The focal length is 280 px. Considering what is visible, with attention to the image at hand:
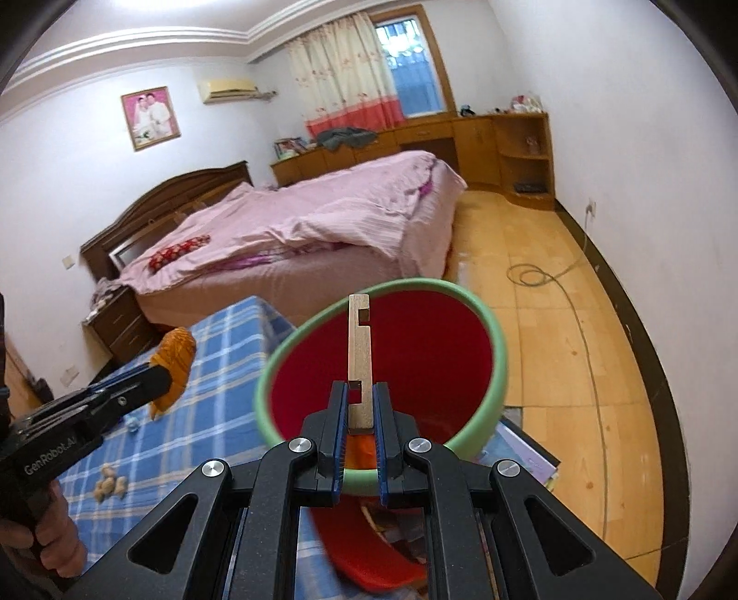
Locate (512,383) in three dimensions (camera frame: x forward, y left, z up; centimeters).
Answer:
(82.5, -49.0, -22.0)

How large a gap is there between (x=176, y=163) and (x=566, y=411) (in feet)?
10.725

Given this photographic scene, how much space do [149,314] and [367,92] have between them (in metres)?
3.131

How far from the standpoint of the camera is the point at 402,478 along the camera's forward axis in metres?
0.069

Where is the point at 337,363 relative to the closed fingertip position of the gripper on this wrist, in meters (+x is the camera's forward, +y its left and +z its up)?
(0.238, 0.034, -0.026)

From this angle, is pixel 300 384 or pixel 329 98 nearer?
pixel 300 384

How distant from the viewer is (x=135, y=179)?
1663 mm

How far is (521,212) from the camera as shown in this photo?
1928 mm

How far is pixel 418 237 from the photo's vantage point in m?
0.878

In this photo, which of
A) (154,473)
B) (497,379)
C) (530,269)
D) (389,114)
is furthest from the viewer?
(389,114)

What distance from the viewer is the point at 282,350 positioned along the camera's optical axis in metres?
0.316

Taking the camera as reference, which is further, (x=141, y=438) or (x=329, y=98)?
(x=329, y=98)

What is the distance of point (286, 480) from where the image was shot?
0.061 metres

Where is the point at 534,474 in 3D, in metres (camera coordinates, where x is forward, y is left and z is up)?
(0.321, -0.257, -0.237)

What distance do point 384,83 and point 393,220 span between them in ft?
9.368

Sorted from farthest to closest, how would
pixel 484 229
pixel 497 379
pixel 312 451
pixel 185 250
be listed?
pixel 484 229, pixel 185 250, pixel 497 379, pixel 312 451

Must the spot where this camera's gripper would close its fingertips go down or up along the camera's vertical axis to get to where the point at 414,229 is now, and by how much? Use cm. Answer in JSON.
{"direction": "up", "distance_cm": 31.1}

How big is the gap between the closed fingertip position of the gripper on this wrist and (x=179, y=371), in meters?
0.119

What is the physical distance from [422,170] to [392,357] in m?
1.430

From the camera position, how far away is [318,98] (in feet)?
9.083

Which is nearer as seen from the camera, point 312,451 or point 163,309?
point 312,451

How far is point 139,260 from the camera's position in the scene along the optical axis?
5.381 ft

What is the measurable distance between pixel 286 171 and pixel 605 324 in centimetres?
365.3

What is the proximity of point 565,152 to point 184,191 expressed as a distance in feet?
10.184

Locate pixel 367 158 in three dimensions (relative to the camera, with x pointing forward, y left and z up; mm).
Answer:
(2809, -53, 1734)

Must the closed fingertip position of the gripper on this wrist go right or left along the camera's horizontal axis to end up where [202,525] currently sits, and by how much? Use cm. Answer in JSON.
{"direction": "left", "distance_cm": 3.6}

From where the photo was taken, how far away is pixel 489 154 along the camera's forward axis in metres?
2.215
